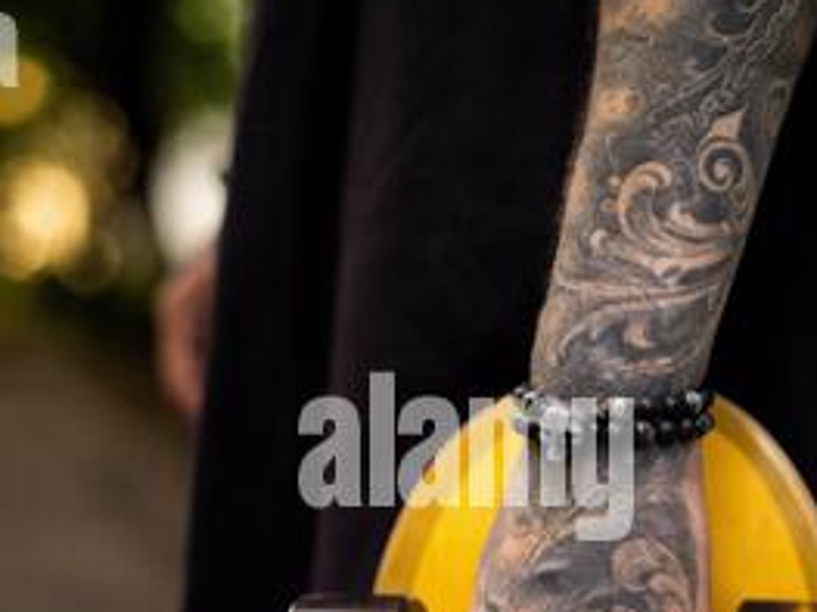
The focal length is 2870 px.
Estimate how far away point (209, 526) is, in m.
1.306
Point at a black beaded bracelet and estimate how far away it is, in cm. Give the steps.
Position in the image: (610, 411)
Opposite edges: (517, 414), (712, 417)
Span in the image = √((712 - 517)² + (417 - 414)²) = 195 px
True span ≈ 7.2 cm
Depth = focal length · true span / span in the image = 2870 · 7.2 / 195 = 106.0 cm
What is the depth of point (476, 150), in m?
1.185
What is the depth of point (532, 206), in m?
1.185
